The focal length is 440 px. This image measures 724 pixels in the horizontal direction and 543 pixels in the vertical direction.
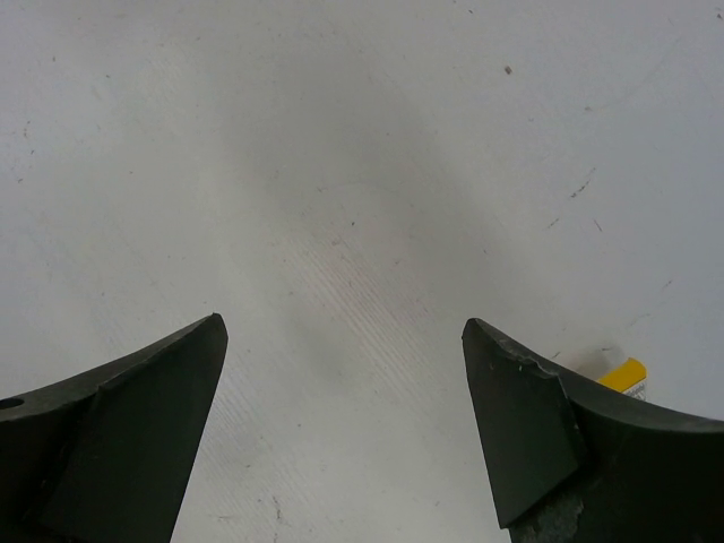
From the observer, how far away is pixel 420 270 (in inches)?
12.96

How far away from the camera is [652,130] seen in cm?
36.4

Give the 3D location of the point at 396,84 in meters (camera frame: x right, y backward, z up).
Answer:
(0.026, -0.338, 0.149)

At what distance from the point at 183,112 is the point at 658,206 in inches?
14.90

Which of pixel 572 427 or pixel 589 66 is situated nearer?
pixel 572 427

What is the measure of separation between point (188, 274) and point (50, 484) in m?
0.25

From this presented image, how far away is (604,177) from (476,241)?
0.402 ft

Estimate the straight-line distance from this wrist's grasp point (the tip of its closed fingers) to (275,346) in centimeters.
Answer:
17.4

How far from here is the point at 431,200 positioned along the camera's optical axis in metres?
0.33

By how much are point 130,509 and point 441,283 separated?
267 mm

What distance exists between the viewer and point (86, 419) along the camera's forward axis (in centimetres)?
7.5

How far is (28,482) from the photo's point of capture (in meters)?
0.06

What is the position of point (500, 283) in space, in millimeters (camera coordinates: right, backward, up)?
(105, -336, -4)

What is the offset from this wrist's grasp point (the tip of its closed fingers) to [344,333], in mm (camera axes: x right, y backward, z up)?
(-7, -169, -23)

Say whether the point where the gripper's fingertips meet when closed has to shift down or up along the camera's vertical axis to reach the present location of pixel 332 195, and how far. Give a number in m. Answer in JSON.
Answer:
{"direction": "up", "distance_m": 0.077}

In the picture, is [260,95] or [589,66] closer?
[260,95]

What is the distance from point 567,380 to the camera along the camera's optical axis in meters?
0.09

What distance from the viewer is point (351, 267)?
0.32 metres

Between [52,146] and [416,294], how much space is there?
0.903ft

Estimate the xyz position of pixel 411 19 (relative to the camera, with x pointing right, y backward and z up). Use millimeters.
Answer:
(38, -344, 202)

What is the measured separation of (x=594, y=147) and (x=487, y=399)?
0.31 metres

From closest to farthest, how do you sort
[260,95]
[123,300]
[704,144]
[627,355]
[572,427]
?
[572,427] → [123,300] → [260,95] → [627,355] → [704,144]

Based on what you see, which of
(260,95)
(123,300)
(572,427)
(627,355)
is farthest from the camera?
(627,355)

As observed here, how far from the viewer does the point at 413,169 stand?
33.5cm

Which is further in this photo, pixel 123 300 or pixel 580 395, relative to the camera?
pixel 123 300

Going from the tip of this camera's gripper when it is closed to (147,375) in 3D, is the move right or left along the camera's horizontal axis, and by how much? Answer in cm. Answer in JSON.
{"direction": "left", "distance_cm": 4.0}

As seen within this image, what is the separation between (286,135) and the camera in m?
0.32
